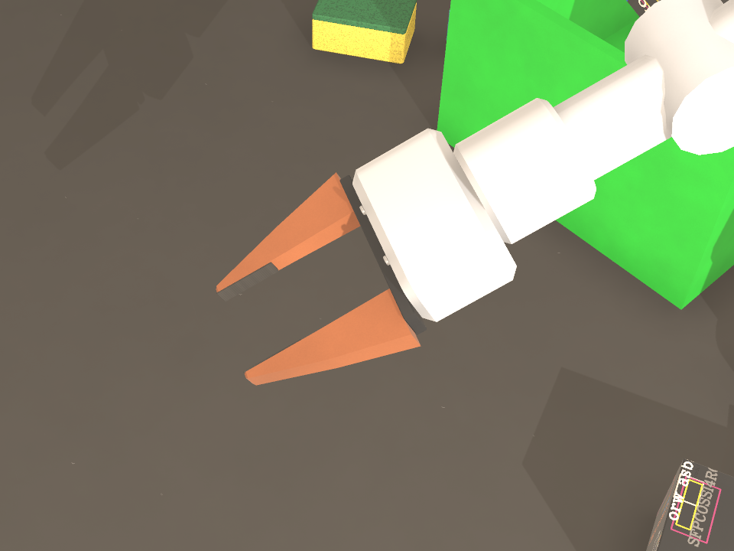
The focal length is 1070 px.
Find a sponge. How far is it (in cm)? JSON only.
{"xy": [365, 27], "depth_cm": 97.1}
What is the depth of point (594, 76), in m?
0.76
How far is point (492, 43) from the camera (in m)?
0.82
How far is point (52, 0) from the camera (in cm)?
104.2
